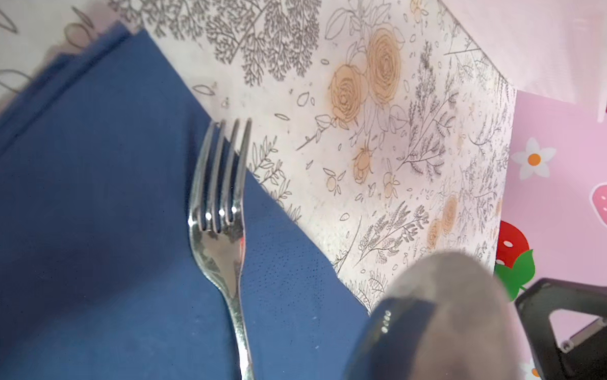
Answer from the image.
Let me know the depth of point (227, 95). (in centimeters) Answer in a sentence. From the viewpoint of this photo, point (227, 95) is 13.3 cm away.
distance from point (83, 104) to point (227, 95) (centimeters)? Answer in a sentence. Point (83, 104) and point (227, 95) are 4.7 cm apart.
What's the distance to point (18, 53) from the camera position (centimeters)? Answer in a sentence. Point (18, 53) is at a depth of 9.1 cm.
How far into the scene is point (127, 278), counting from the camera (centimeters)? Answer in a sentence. Looking through the camera, point (127, 278) is about 10.9 cm away.
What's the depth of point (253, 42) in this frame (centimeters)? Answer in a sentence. Point (253, 42) appears at a camera distance of 13.9 cm.
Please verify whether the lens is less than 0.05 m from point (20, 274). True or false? False
